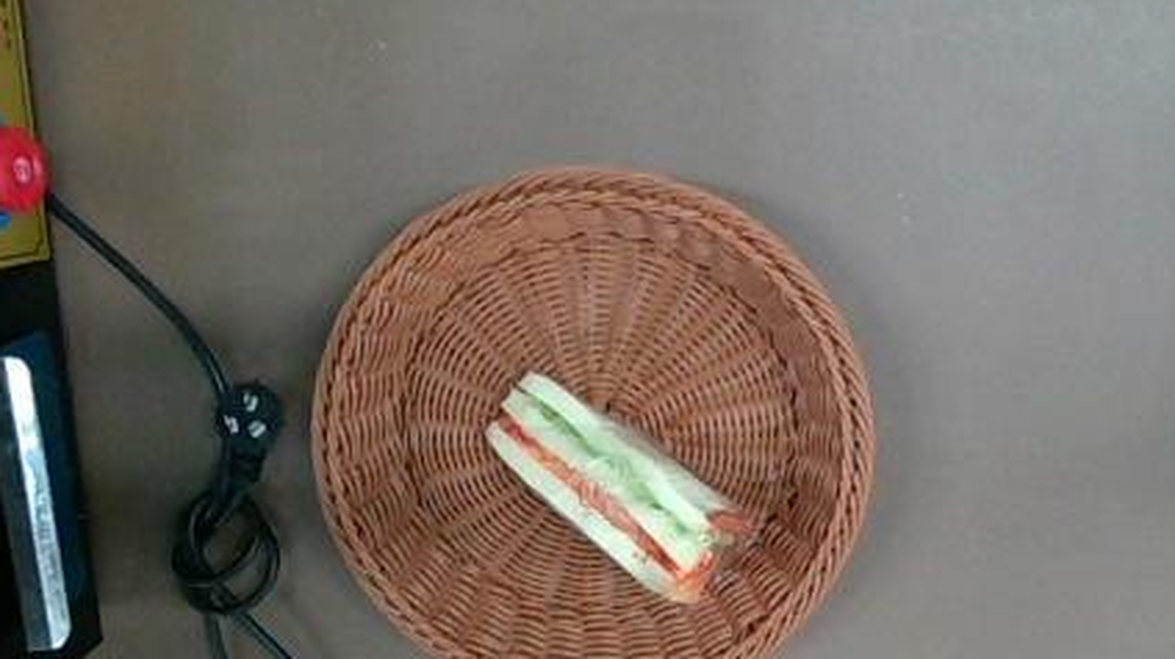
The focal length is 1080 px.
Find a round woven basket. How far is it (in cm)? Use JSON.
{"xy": [430, 311], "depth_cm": 57.8}
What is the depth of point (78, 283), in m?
0.593
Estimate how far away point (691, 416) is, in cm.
59.5
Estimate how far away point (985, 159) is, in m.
0.575
